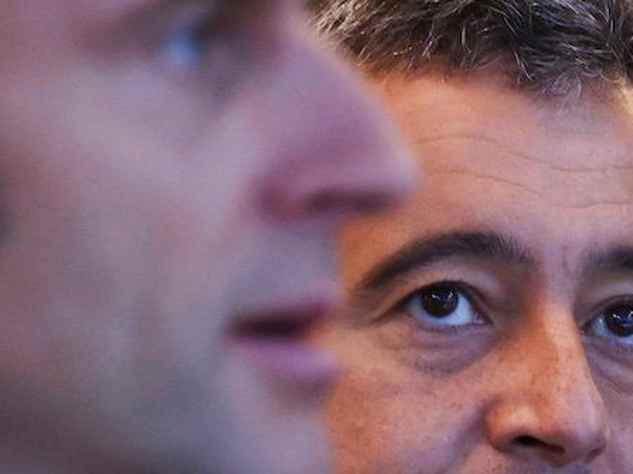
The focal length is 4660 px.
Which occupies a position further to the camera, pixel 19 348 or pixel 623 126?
pixel 623 126

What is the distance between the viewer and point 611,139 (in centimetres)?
256

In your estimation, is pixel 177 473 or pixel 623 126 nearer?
pixel 177 473

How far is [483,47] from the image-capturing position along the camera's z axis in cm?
259

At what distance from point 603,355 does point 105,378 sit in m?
0.87

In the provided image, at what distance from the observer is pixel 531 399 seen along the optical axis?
241 cm

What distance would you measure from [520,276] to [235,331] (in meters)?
0.77

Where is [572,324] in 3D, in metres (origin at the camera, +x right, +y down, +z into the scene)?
(0.13, 0.05, 2.46)

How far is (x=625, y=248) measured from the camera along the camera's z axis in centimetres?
250

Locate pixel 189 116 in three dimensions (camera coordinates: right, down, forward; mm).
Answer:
(-46, -44, 1695)

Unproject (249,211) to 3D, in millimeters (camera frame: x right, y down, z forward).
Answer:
(-24, -9, 1702)

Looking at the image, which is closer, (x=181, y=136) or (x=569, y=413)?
(x=181, y=136)

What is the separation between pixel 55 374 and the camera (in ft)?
5.52

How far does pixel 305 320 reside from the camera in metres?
1.75

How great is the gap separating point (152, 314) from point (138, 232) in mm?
30

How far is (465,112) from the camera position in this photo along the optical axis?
2553mm

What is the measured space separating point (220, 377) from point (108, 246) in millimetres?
63

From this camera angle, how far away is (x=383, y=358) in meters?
2.51

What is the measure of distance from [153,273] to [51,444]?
2.9 inches

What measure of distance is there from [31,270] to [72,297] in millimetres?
18

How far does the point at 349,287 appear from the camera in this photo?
2566 millimetres
